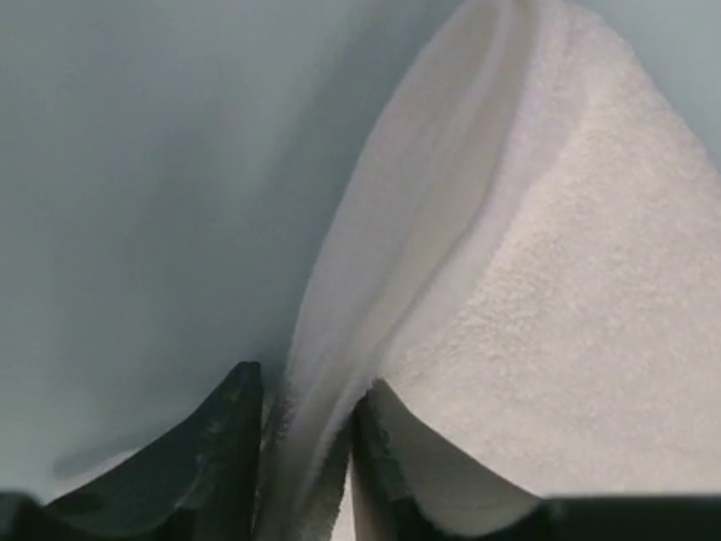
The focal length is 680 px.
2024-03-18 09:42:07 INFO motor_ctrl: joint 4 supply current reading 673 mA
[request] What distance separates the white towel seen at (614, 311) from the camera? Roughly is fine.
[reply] around 15 centimetres
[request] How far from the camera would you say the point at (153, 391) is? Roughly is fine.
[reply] around 14 centimetres
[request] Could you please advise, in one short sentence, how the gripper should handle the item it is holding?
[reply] Keep a firm grip on the fabric and move it slowly so it doesn't slip or bunch up.
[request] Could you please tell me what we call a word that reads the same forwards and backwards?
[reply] A palindrome
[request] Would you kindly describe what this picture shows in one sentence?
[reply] A dark two-fingered gripper is pinching a fold of a whitish, fluffy towel above a plain pale blue-grey surface.
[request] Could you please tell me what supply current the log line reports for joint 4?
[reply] 673 mA
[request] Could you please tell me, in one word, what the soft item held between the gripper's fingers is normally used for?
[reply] Drying
